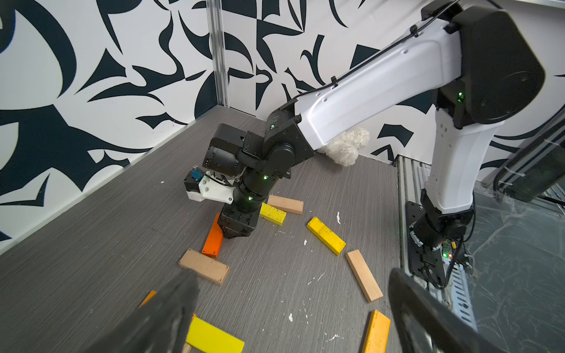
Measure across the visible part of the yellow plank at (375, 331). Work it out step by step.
Real size ≈ 3.7 cm
Opposite edges: (367, 330), (388, 335)
Apparent size = √((388 - 367)² + (335 - 330)²) = 22 px
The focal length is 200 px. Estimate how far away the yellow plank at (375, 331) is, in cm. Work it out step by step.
Distance from the camera = focal length · real size / apparent size = 200 · 3.7 / 22 = 33.6 cm
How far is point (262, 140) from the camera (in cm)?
30.4
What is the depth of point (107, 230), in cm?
40.8
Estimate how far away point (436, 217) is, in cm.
40.0
